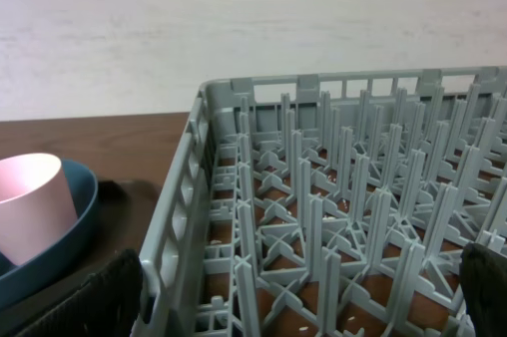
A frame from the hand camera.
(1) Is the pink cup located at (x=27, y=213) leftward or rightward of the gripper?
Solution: Easy: left.
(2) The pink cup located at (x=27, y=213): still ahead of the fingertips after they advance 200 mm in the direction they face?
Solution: No.
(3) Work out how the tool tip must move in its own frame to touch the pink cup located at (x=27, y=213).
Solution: Move 211 mm left, 76 mm down and 138 mm forward.
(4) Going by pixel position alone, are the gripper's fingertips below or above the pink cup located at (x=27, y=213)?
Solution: The gripper's fingertips appear below the pink cup located at (x=27, y=213) in the shot.
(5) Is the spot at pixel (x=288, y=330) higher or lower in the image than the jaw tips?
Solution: The spot at pixel (x=288, y=330) is lower in the image.
